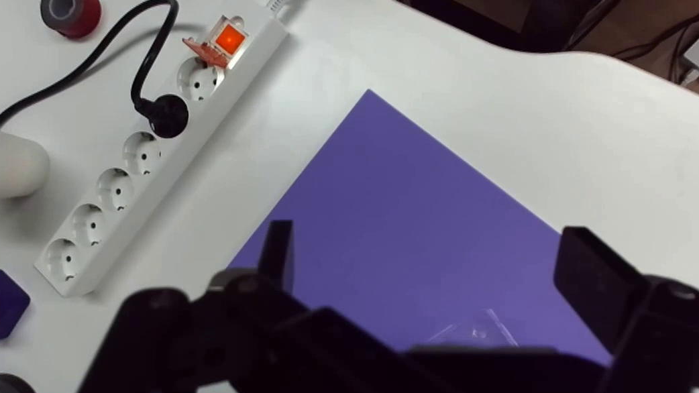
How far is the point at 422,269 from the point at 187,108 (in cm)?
24.4

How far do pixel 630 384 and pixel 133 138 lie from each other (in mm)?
432

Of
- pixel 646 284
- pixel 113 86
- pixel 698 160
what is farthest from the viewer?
pixel 113 86

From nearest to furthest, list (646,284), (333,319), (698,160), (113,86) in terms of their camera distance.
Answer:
(333,319) → (646,284) → (698,160) → (113,86)

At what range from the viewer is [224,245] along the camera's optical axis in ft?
1.493

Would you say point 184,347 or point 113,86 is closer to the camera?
point 184,347

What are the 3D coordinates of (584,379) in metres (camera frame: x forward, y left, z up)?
(0.091, -0.042, -0.033)

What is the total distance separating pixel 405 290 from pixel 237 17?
0.274 metres

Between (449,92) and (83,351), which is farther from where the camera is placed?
(83,351)

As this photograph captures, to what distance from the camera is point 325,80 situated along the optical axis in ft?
1.439

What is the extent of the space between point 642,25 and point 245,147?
123.5cm

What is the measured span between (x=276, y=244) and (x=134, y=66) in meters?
0.414

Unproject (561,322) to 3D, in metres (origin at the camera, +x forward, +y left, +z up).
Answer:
(0.397, -0.167, -0.100)

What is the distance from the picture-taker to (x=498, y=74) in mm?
411

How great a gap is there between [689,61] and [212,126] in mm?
1206

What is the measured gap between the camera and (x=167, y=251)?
466 mm

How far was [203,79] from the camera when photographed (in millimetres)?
421

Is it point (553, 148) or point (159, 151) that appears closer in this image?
point (553, 148)

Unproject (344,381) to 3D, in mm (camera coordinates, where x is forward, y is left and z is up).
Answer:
(81, 1, -30)

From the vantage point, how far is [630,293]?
12.6 cm

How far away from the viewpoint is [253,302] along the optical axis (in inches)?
4.29

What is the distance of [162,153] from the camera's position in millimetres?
423

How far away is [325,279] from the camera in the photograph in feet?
1.427
